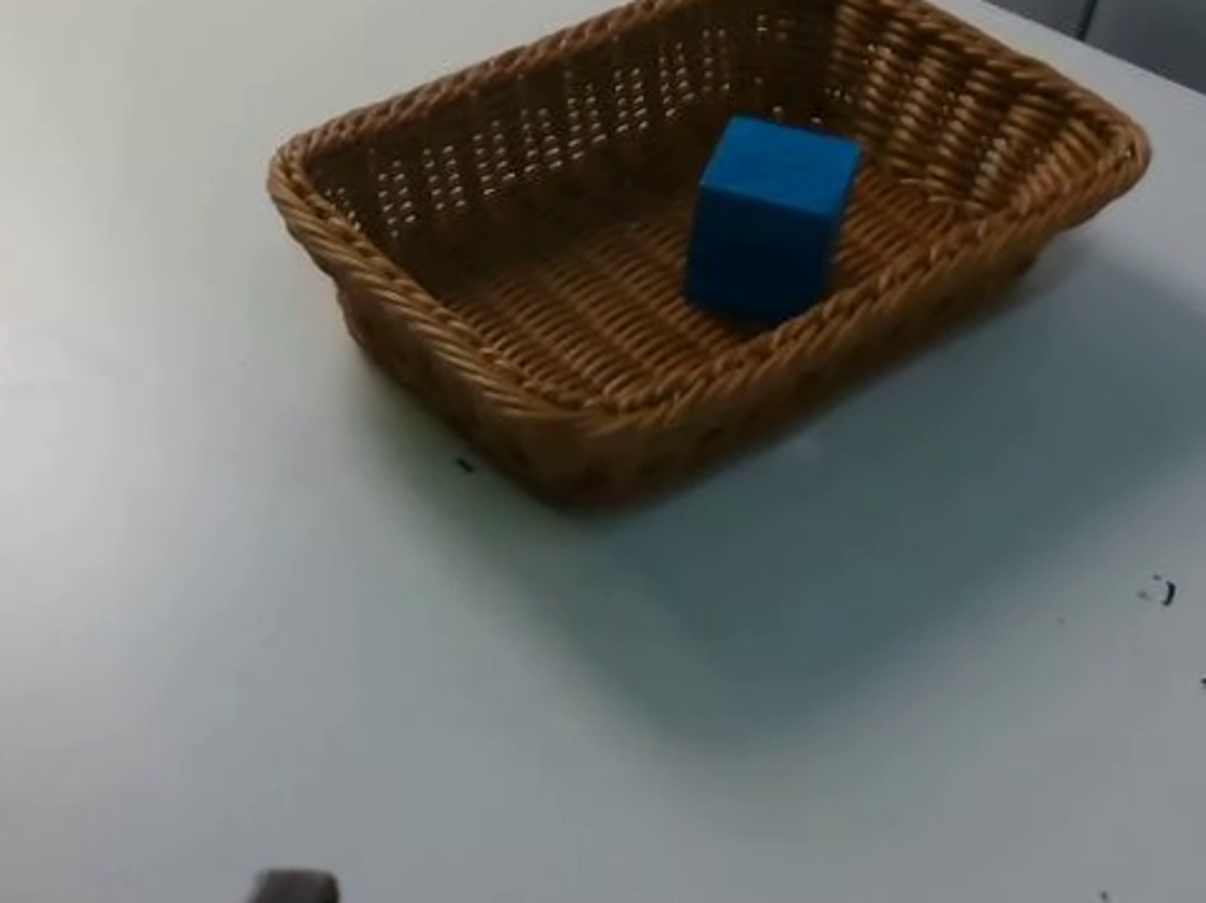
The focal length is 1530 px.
If a list named the blue cube at (775, 185) as the compact one and the basket at (495, 213) as the bulky one, would the list contain an error?
no
With only a small cloth at hand, which would be harder to cover completely, the basket at (495, 213) or the blue cube at (775, 185)?
the basket
